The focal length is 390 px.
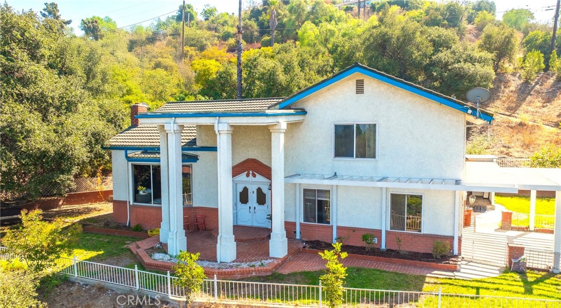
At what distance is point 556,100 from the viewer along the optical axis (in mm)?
41094

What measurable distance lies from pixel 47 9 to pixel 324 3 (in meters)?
51.2

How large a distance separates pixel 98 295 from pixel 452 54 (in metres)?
35.3

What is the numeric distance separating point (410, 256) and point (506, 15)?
84.0 m

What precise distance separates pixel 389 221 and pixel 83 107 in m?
18.1

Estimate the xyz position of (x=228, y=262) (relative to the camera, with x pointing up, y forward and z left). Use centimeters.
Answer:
(-362, 1316, 173)

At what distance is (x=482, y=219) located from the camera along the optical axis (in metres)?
17.5

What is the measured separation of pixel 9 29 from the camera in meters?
20.1

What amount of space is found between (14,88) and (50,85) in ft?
5.47

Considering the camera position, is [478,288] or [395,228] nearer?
[478,288]

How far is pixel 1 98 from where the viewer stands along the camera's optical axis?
18688 mm

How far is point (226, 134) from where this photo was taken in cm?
1329

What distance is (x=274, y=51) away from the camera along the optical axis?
4600 centimetres

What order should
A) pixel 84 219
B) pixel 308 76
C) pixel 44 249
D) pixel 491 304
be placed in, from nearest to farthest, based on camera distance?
pixel 491 304 < pixel 44 249 < pixel 84 219 < pixel 308 76

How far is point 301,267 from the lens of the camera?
42.7 ft

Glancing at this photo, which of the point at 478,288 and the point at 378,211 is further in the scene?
the point at 378,211

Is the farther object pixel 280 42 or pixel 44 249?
pixel 280 42

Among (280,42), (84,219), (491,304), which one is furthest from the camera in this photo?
(280,42)

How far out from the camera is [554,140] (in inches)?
1331

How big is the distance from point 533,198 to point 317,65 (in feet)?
86.3

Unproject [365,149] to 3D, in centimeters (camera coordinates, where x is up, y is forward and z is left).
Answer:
(18, 1461, -315)

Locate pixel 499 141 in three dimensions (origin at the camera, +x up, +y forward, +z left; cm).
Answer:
(115, 3612, -2002)

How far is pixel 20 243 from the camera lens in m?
12.4
